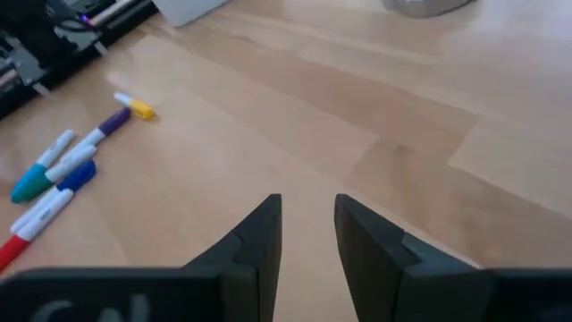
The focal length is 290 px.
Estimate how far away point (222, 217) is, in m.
0.21
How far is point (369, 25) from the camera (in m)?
0.30
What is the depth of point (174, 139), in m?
0.28
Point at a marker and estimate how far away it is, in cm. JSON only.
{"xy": [116, 121], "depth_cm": 31.2}
